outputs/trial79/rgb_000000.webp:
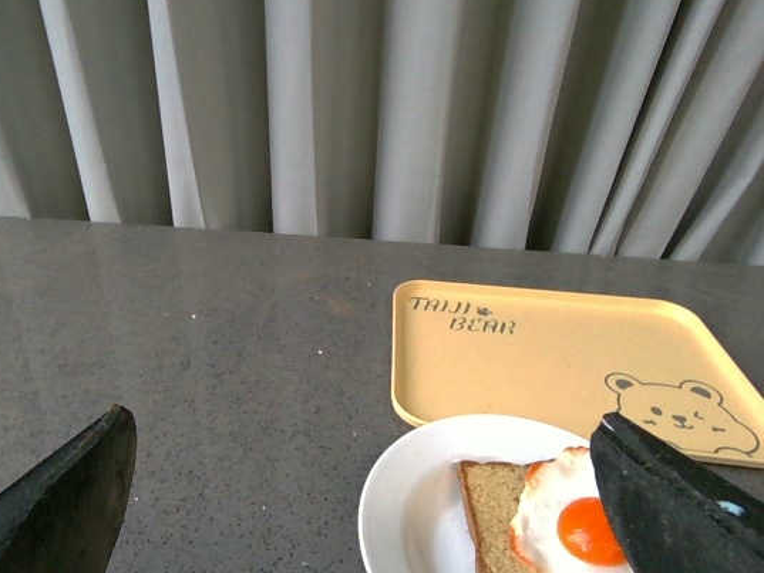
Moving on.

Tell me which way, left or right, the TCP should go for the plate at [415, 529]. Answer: right
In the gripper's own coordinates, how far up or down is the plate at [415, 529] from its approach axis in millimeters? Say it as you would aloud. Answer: two hundred twenty-seven millimetres down
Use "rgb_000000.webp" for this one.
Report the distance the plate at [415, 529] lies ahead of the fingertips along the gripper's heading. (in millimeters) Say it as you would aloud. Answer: one hundred fifty-nine millimetres
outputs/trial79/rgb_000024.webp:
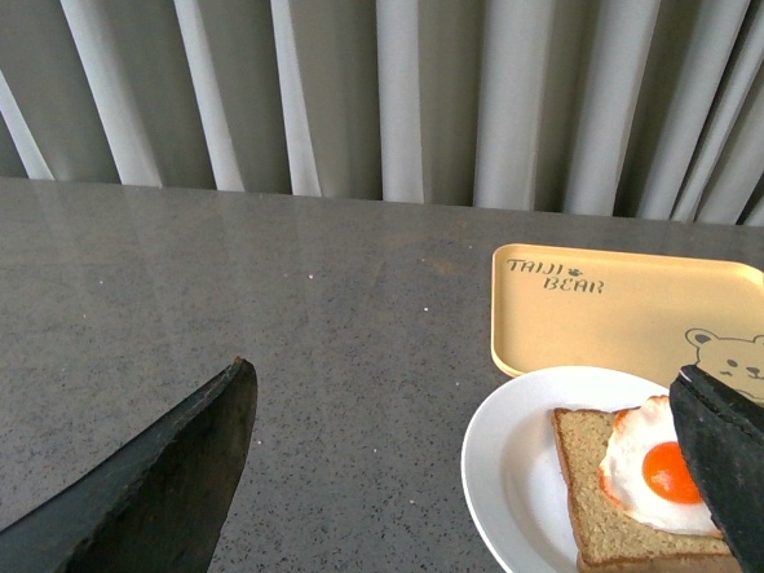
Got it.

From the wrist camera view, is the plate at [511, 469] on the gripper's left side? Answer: nope
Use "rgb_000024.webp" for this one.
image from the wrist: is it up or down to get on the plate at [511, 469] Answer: down
